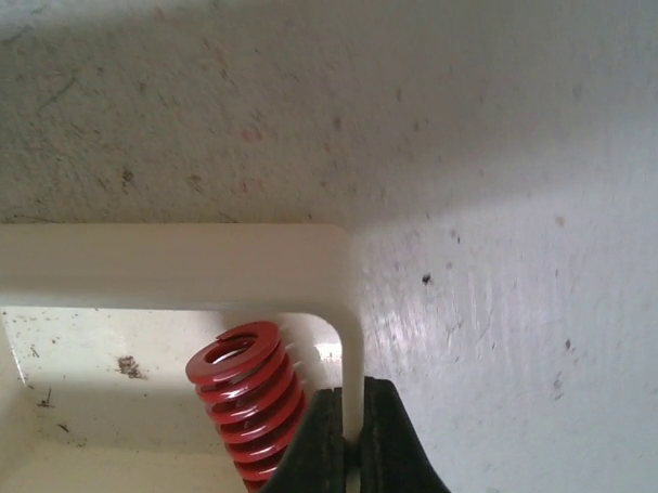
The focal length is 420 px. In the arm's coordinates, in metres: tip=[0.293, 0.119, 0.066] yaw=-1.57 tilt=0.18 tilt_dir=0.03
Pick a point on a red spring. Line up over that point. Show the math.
Red spring: pixel (249, 389)
Where the gripper would land: (350, 312)
Offset right in the picture ~ -0.029 m
Offset up in the picture ~ -0.013 m
Picture right, in the arm's axes = (cos(yaw), sin(yaw)) = (cos(-1.57), sin(-1.57)) = (0.001, -1.000)
Picture up, in the arm's axes = (-sin(yaw), cos(yaw)) = (1.000, 0.001)
Move = offset right * picture right + offset up * picture up = -0.029 * (0.001, -1.000) + (-0.013) * (1.000, 0.001) = (-0.013, 0.029) m
New position = tip + move = (0.293, 0.119) + (-0.013, 0.029) = (0.280, 0.148) m
Distance to move = sqrt((-0.013)**2 + 0.029**2) = 0.032 m
Lined up already (within 0.02 m)? 0.032 >= 0.02, so no
